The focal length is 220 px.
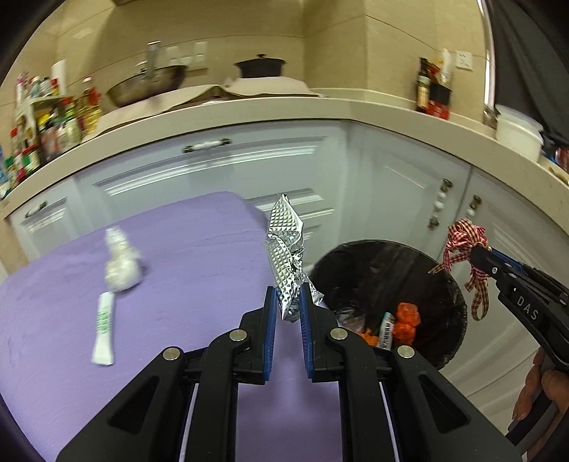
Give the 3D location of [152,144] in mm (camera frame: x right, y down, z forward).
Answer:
(-328, -227, 417)

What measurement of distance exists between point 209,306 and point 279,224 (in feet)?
0.39

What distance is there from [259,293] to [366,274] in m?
0.28

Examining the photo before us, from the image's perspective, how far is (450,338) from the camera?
0.797 ft

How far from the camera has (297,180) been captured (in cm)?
64.4

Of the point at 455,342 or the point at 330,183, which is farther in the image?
the point at 330,183

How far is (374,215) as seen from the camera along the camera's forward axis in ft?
2.03

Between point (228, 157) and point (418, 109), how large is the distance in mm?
712

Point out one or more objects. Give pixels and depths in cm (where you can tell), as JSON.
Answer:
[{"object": "red checked ribbon", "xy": [462, 245], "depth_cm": 15.6}, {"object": "purple-covered table", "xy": [177, 267], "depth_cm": 24.4}, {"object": "black trash bin", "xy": [444, 284], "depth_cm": 31.6}, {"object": "blurred white wad", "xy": [121, 262], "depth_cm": 20.1}, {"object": "white sachet", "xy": [104, 326]}]

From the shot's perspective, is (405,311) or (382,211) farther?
(382,211)

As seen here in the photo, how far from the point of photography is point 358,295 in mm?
440

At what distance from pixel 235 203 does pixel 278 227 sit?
0.852 ft

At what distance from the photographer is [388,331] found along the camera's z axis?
36.5 centimetres

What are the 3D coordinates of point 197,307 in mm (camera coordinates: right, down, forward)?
(-91, 70, 198)

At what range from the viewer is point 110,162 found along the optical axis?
38.6 cm

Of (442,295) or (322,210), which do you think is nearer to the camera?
(442,295)

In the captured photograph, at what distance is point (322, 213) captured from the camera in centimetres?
75.8

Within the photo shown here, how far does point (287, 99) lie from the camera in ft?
1.53
